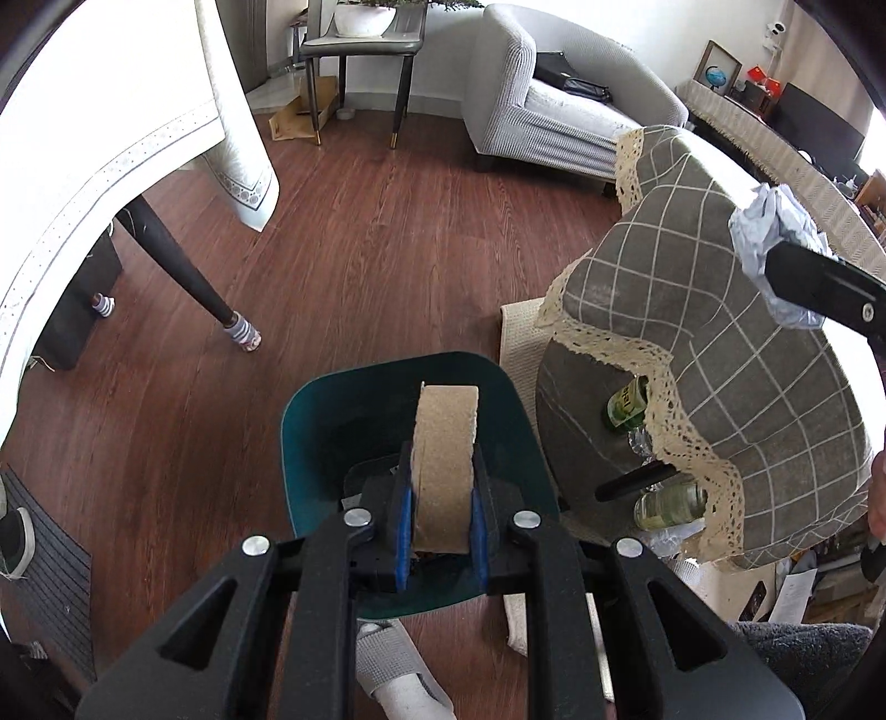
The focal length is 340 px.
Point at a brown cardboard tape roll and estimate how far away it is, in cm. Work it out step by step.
Location: (444, 433)
Edges: (411, 466), (472, 470)
Size in pixels = sqrt((472 - 411)^2 + (470 - 466)^2) = 61 px
Real size ≈ 1.8 cm
Distance = focal length * real size / size in pixels = 340 * 1.8 / 61 = 10.0 cm
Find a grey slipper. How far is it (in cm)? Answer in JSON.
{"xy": [386, 651], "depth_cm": 36.0}
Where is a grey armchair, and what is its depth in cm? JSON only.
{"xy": [515, 116], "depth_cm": 78.9}
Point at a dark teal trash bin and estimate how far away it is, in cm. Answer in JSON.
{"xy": [346, 418], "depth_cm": 38.0}
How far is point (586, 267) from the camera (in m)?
0.28
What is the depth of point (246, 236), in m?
0.76
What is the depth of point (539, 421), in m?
0.48
